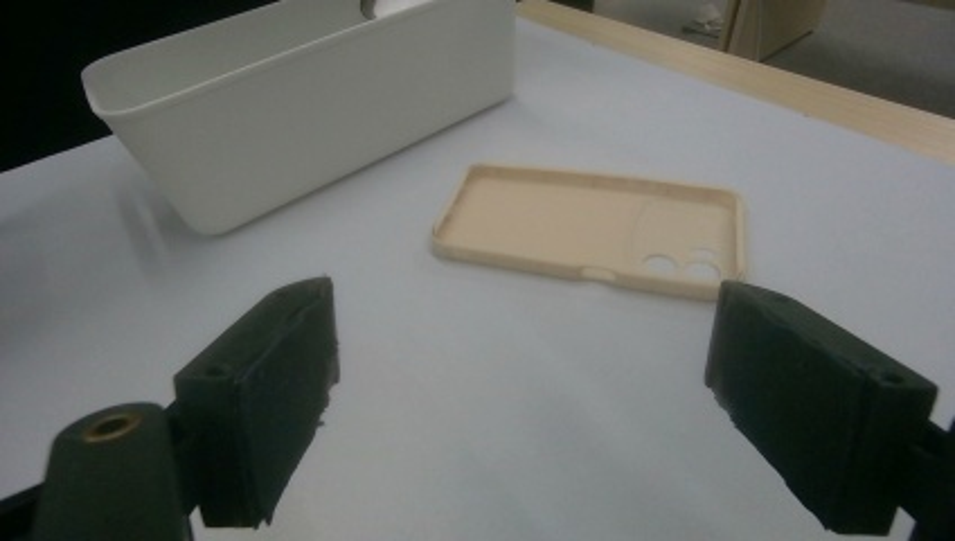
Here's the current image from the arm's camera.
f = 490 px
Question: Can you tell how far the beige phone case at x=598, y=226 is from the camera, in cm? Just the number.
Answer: 28.6

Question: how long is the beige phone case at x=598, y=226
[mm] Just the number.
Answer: 170

